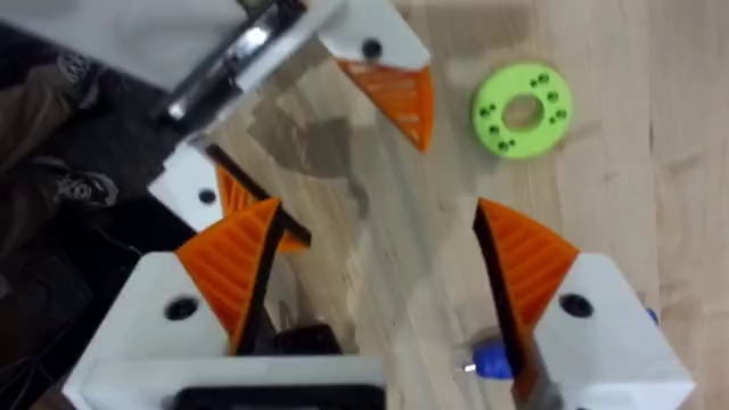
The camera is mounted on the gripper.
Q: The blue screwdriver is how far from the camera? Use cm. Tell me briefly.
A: About 47.5cm from the camera.
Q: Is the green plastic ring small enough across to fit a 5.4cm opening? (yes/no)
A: no
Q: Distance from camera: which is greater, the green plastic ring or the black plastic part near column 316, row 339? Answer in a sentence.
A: The black plastic part is farther.
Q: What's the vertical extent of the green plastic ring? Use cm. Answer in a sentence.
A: Its top is 2.1cm up.
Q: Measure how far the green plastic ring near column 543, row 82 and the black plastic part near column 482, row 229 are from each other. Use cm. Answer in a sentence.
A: It comes to 29.2cm.
